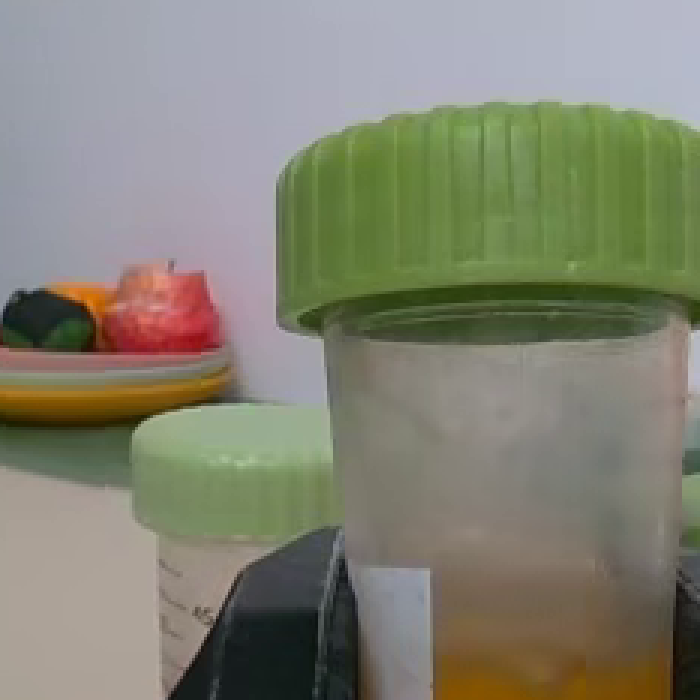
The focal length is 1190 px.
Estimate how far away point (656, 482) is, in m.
0.082
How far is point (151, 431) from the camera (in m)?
0.152
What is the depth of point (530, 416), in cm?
7.8
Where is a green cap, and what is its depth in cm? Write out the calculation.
Position in the image: (464, 196)
Endpoints: (505, 106), (506, 286)
Span in the image = √((506 − 505)² + (286 − 106)²) = 180 px
Physical span ≈ 1.1 cm
Distance from the camera = focal length × physical span ÷ span in the image = 1190 × 1.1 ÷ 180 = 7.3 cm
